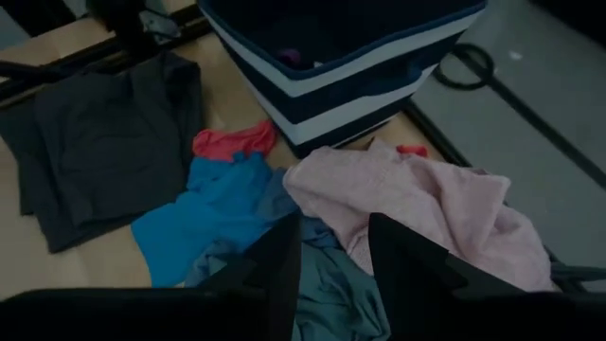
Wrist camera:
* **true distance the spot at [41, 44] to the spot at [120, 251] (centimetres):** 49.5
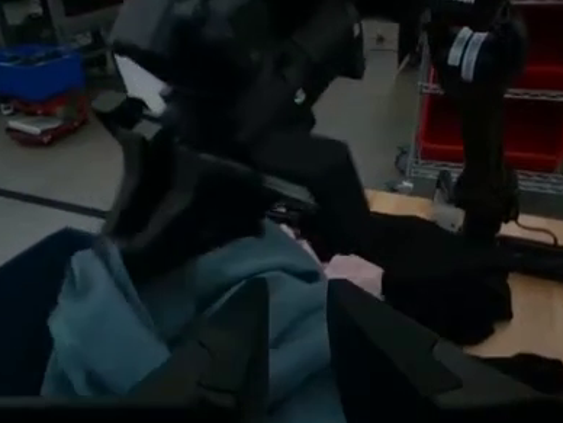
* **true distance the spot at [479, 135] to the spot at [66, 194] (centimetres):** 249.6
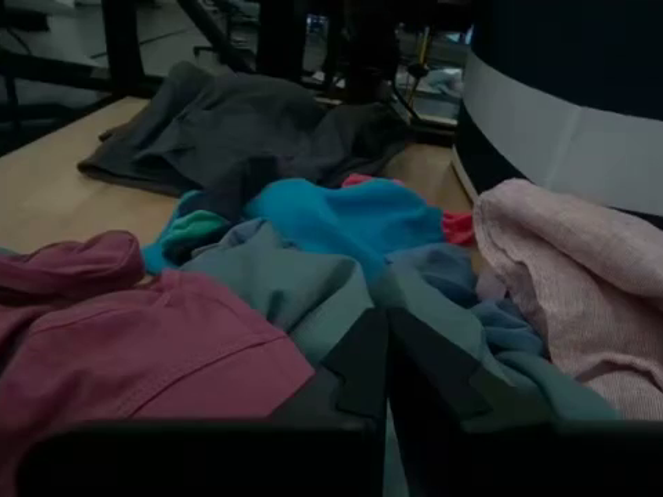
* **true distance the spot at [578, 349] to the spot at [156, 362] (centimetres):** 20.2
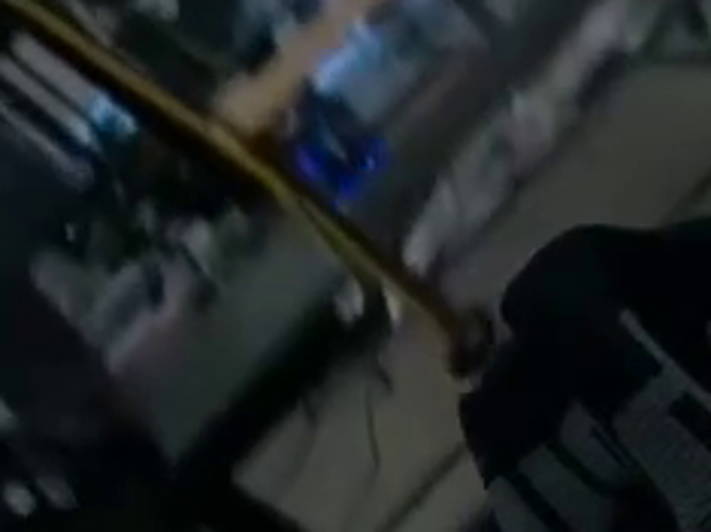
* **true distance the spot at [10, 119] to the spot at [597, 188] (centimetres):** 178.6
